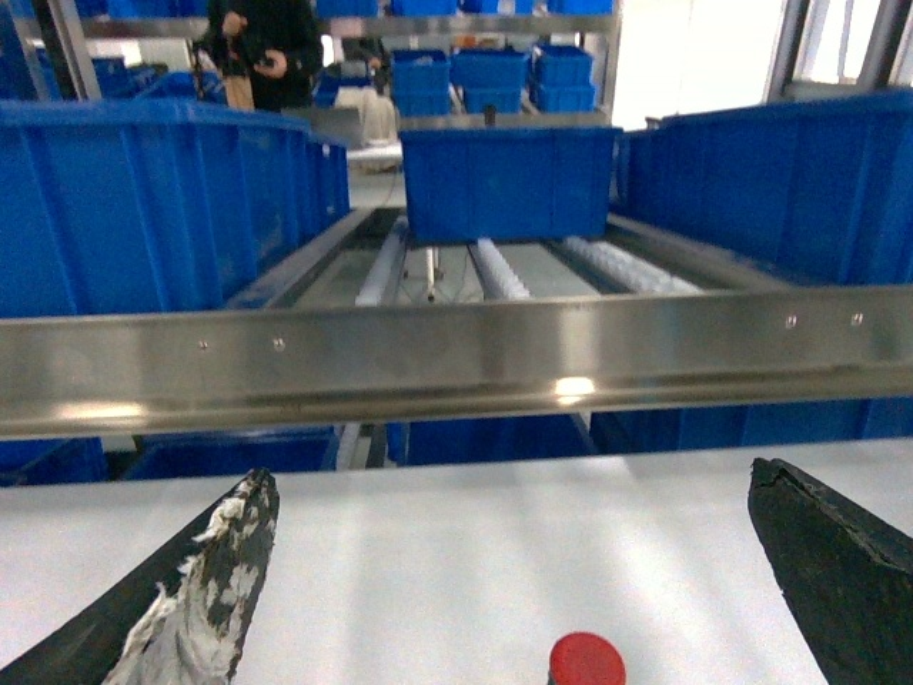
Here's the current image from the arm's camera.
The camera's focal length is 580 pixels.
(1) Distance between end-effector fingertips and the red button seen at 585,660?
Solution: roughly 233 millimeters
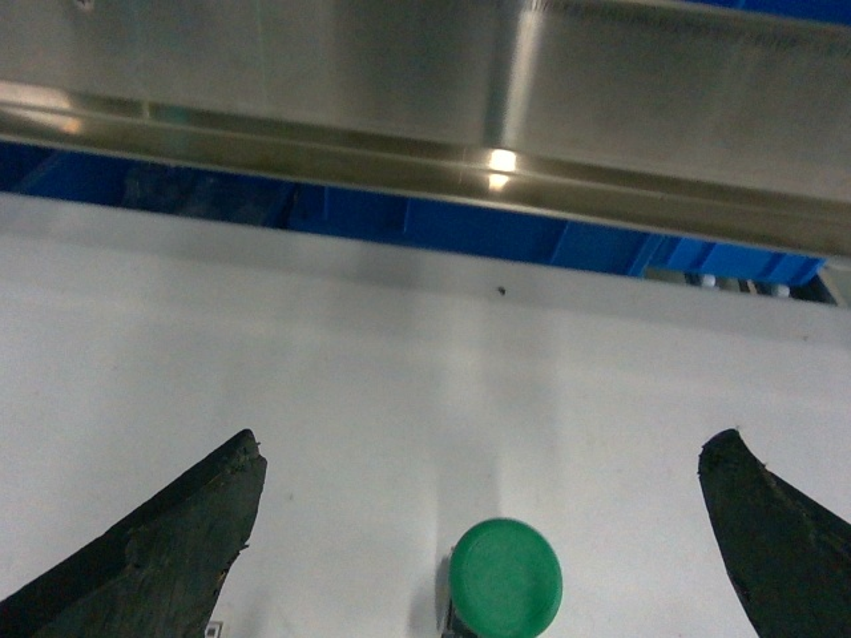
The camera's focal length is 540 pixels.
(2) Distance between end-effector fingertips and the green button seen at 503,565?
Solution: roughly 86 millimeters
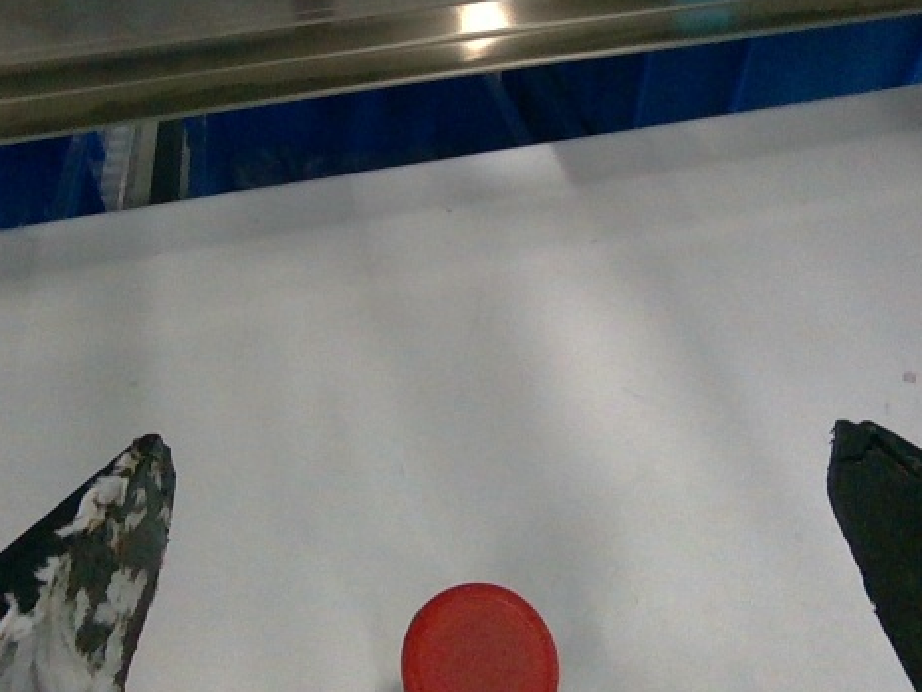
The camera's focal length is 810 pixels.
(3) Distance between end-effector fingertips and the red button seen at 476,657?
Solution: roughly 109 millimeters
